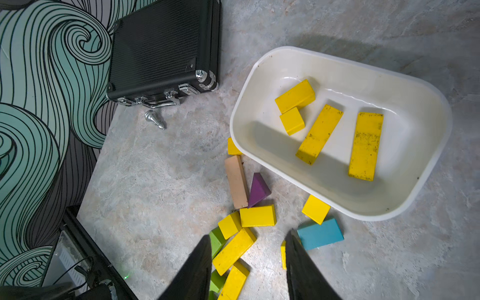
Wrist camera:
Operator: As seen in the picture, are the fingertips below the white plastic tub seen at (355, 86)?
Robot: yes
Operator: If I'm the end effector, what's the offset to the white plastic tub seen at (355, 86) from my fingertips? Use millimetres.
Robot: right: 160 mm / up: 53 mm / forward: 195 mm
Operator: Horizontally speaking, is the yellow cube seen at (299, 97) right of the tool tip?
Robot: yes
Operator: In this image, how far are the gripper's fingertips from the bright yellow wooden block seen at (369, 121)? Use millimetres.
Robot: approx. 249 mm
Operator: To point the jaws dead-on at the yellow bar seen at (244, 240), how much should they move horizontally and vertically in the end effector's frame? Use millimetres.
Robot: left: 2 mm / down: 177 mm
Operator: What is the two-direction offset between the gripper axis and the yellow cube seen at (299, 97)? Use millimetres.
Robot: right: 87 mm / up: 34 mm
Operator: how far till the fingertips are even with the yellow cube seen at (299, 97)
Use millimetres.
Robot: approx. 217 mm
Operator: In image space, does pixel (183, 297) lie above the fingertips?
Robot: no
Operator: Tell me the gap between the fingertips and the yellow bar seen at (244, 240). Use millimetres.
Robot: approx. 222 mm
